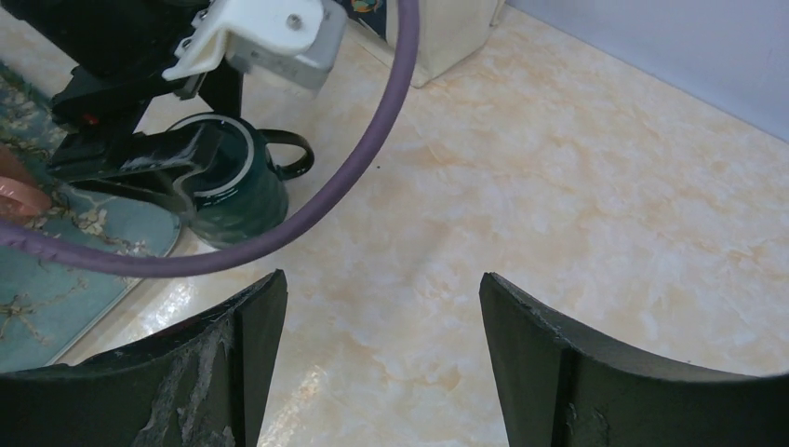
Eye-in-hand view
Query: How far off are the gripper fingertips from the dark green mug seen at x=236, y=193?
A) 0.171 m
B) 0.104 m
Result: A
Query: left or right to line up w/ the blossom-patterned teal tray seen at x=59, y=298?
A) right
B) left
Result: B
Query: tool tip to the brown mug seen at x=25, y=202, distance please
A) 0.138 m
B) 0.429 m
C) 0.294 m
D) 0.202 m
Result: C
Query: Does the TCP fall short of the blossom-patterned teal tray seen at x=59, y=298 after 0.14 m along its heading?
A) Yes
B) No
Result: B
